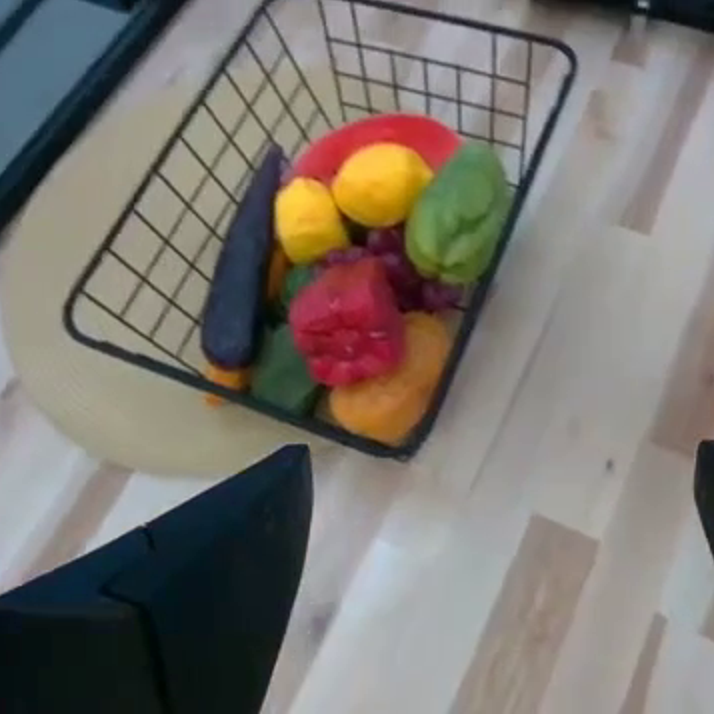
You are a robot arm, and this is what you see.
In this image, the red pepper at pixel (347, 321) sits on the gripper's left.
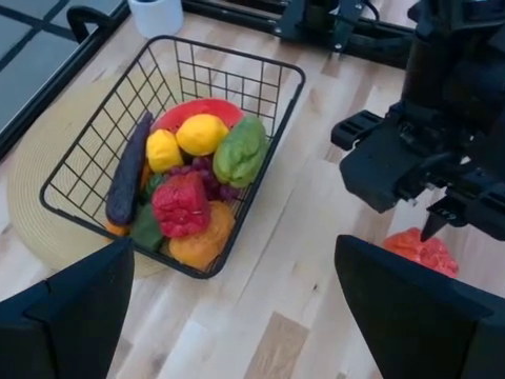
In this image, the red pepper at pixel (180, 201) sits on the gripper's left.
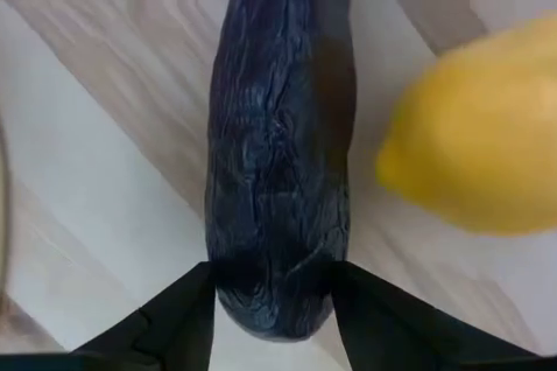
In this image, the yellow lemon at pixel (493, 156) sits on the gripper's right.
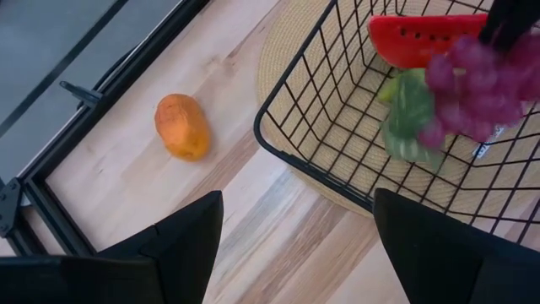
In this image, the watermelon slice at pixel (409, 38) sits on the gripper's right.
